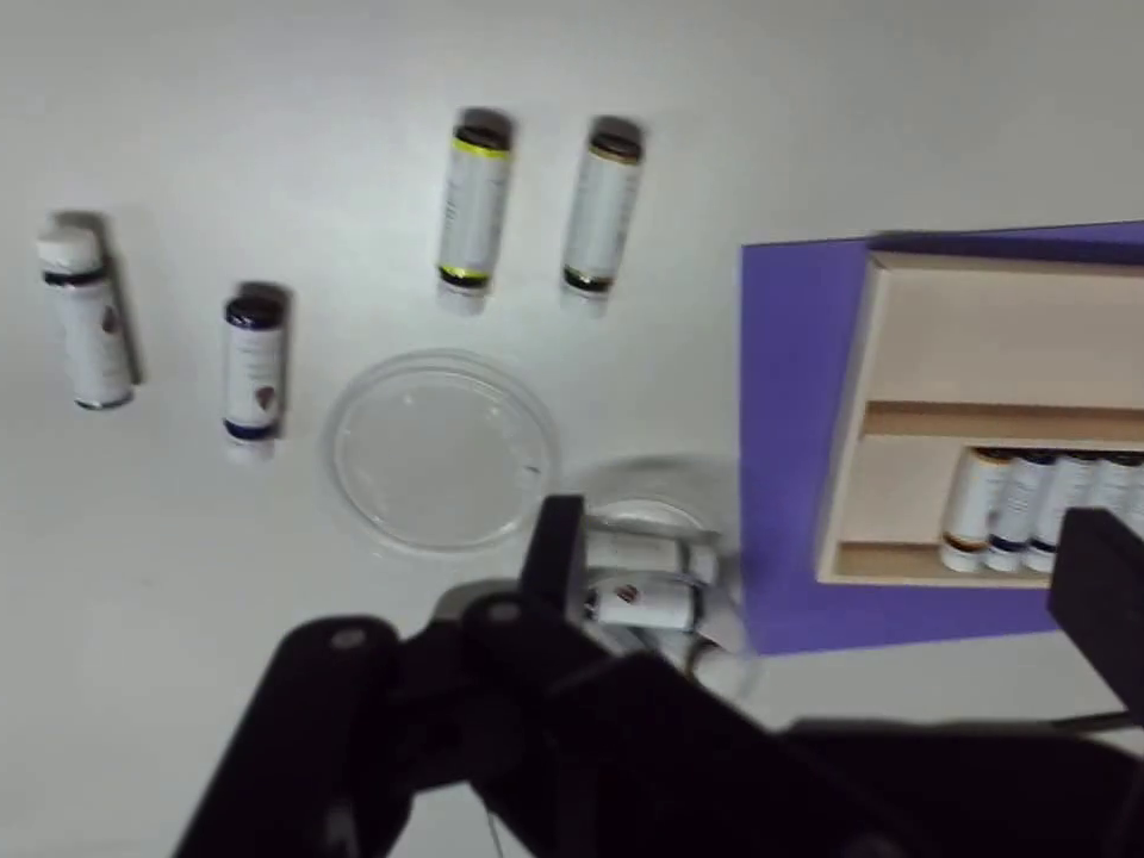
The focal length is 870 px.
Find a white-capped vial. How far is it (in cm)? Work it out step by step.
Pixel: (92, 330)
Endpoints: (65, 226), (110, 408)
Size in pixels = sqrt((110 - 65)^2 + (408 - 226)^2) = 187 px
Physical size ≈ 8.0 cm
Depth = focal length * physical size / size in pixels = 870 * 8.0 / 187 = 37.2 cm
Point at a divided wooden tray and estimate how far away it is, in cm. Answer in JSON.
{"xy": [1048, 341], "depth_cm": 44.7}
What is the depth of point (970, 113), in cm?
39.1
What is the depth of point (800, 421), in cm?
46.2
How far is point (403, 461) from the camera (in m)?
0.451
